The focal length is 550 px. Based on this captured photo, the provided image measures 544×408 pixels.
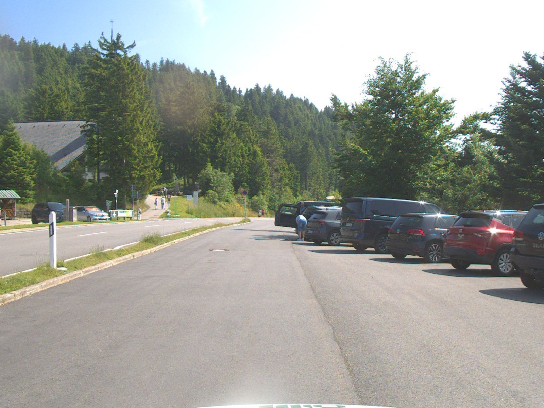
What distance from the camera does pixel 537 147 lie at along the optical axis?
20932 mm

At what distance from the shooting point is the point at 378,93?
97.2ft

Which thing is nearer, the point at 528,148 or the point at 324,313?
the point at 324,313

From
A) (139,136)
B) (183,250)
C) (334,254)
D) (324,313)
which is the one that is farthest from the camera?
(139,136)

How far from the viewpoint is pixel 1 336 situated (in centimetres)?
627

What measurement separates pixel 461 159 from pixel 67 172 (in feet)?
192

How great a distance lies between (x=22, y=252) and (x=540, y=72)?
19826 millimetres

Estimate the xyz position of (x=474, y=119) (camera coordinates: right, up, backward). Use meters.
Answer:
(10.77, 4.27, -29.12)

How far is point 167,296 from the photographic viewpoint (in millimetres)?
9089

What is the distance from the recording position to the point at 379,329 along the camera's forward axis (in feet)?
22.5

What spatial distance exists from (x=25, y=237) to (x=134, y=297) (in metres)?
16.3

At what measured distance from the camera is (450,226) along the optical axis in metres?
14.1

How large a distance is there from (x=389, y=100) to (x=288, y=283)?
2125 centimetres

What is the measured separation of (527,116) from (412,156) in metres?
7.67

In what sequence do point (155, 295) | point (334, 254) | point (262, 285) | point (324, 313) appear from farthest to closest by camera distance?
point (334, 254)
point (262, 285)
point (155, 295)
point (324, 313)

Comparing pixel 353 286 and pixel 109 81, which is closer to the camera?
pixel 353 286

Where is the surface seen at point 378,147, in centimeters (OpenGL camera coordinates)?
(571, 291, -2936)

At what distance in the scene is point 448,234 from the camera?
1426 centimetres

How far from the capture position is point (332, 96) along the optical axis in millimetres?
39697

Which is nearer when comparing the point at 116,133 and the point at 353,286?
the point at 353,286

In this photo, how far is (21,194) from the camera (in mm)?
61326

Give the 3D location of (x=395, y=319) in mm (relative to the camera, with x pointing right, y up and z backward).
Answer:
(1674, -1493, -7455)

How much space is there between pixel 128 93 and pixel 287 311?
63765 mm
